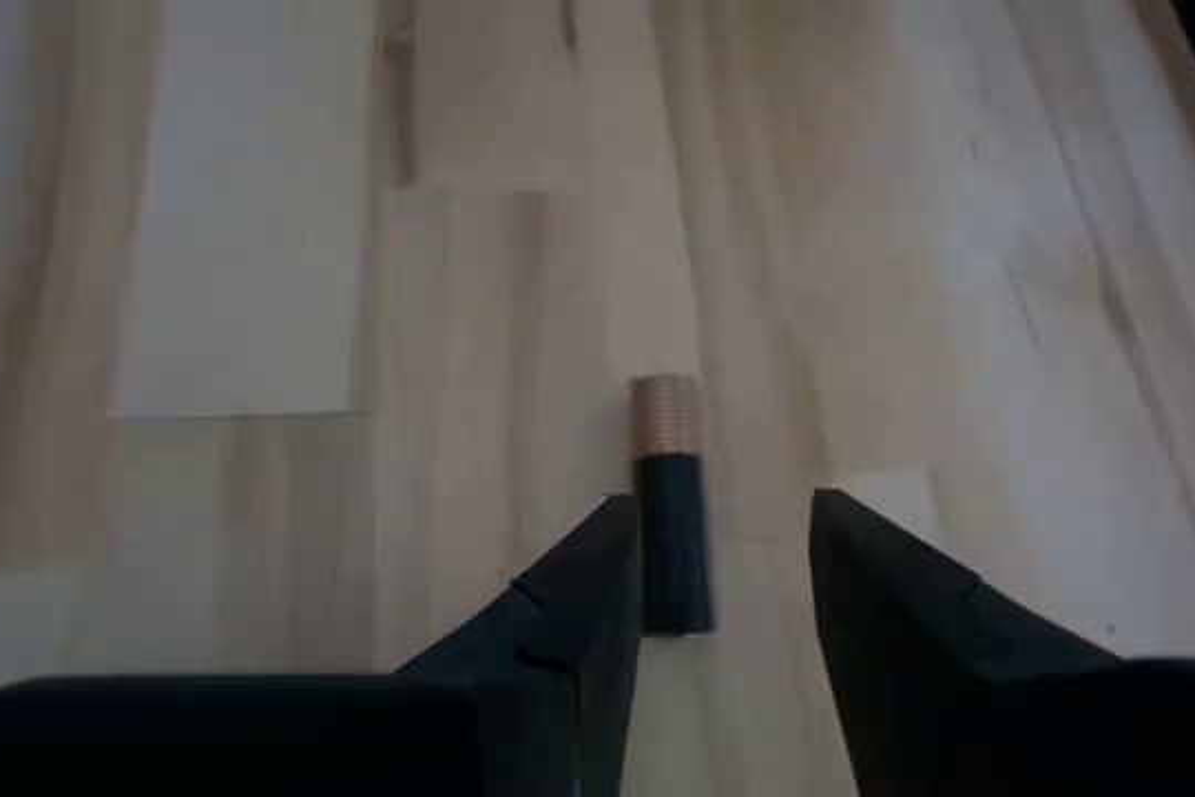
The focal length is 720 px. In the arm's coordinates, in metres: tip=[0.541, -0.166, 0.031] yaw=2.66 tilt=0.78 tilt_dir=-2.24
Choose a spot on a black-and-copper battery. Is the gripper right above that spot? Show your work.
Black-and-copper battery: pixel (678, 616)
Spot straight below the gripper: (676, 553)
Error right in the picture ~ 0.000 m
Error up in the picture ~ -0.011 m
Picture right, in the arm's axes = (cos(yaw), sin(yaw)) = (cos(2.66), sin(2.66)) = (-0.886, 0.463)
Picture up, in the arm's axes = (-sin(yaw), cos(yaw)) = (-0.463, -0.886)
Move = error right * picture right + error up * picture up = 0.000 * (-0.886, 0.463) + (-0.011) * (-0.463, -0.886) = (0.005, 0.010) m
Target = tip + move = (0.541, -0.166) + (0.005, 0.010) = (0.546, -0.156) m
Length of the move = sqrt(0.005**2 + 0.010**2) = 0.011 m
Lined up (within 0.02 m)? 0.011 < 0.02, so yes
